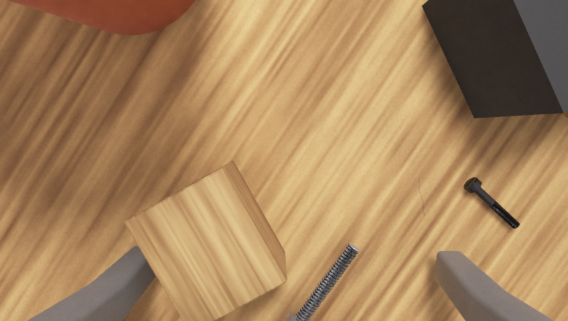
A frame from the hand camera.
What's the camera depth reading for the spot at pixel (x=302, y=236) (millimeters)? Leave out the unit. 142
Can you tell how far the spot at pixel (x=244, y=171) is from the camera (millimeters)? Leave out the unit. 140
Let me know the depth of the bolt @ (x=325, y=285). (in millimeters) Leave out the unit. 136
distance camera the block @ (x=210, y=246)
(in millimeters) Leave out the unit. 112
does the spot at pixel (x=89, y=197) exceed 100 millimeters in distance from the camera Yes.
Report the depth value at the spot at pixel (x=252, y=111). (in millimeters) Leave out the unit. 138
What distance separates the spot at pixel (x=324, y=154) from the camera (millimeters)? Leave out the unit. 140
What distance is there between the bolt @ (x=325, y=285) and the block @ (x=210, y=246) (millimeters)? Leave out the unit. 47
